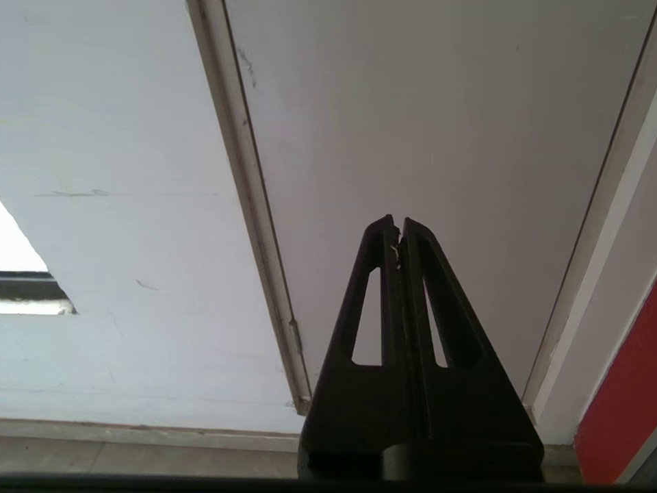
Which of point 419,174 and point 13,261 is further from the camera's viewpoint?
point 13,261

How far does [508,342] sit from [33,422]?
1.29m

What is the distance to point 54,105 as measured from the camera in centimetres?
64.0

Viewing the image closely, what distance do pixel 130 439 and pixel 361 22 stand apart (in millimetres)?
1230

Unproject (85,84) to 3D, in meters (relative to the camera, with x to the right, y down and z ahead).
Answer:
(-0.320, -0.215, 0.615)

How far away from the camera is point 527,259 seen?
2.419 feet

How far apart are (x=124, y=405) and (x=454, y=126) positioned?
1.06m

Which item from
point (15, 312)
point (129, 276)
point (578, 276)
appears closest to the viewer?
point (578, 276)

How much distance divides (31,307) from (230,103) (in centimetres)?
67.4

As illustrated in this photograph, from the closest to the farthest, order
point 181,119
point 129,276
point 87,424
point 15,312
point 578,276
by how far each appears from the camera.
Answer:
point 181,119, point 578,276, point 129,276, point 15,312, point 87,424

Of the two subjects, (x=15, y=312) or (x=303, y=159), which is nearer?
(x=303, y=159)

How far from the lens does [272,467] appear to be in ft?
3.89

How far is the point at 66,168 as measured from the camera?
0.71 meters

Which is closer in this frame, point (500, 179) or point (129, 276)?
point (500, 179)

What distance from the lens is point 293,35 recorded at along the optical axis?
0.56 metres

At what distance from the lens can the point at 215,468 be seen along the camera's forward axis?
3.913 feet

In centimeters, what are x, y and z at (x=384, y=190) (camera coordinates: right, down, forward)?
(8.9, -8.7, 68.8)

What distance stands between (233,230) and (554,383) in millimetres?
717

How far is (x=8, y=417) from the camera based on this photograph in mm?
1300

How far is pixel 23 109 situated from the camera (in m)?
0.65

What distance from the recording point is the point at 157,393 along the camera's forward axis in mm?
1111

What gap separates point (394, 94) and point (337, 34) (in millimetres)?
104

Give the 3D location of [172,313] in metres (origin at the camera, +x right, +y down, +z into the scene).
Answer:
(-0.307, 0.132, 0.904)
